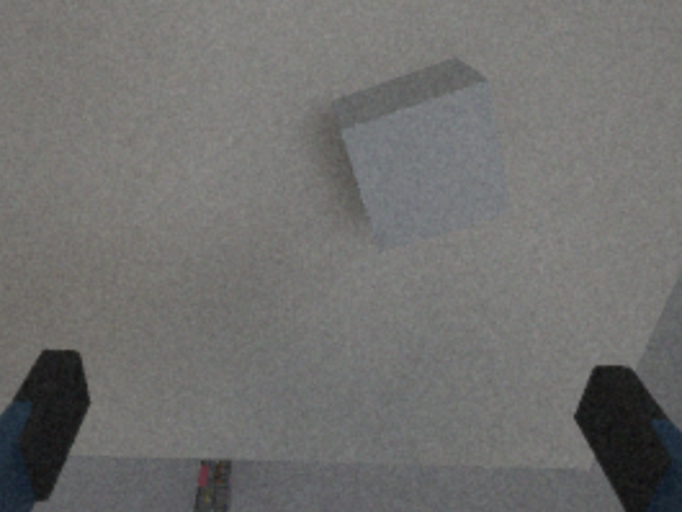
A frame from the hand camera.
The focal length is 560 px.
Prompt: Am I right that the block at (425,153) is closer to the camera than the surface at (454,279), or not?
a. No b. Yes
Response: b. Yes

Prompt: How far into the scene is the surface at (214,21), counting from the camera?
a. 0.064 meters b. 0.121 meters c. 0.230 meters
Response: c. 0.230 meters

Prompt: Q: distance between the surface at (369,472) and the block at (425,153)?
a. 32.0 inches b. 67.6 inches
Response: b. 67.6 inches

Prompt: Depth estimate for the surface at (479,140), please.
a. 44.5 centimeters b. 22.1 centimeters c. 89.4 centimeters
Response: b. 22.1 centimeters

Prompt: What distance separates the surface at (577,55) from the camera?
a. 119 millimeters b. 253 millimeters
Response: b. 253 millimeters

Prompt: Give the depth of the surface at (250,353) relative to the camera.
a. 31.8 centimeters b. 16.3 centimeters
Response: a. 31.8 centimeters

